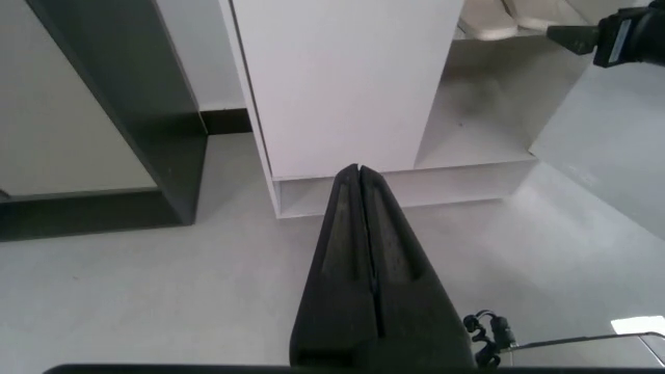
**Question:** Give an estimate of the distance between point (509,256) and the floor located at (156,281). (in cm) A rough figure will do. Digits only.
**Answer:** 73

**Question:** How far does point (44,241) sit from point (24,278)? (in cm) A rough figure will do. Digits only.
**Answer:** 8

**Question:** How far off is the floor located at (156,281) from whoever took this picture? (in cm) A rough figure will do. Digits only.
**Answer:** 68

